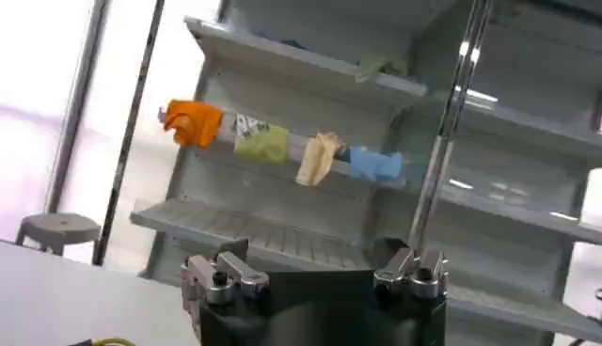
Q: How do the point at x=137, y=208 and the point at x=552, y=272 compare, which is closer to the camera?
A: Should be the point at x=137, y=208.
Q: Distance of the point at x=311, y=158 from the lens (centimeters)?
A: About 107.3 centimeters from the camera.
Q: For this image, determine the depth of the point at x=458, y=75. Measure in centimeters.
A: Approximately 95.5 centimeters.
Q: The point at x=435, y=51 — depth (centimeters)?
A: Its depth is about 115.8 centimeters.
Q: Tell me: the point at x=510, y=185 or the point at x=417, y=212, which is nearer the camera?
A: It looks like the point at x=417, y=212 is nearer.
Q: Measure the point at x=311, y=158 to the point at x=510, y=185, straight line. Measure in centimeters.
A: Estimated: 99.5 centimeters.
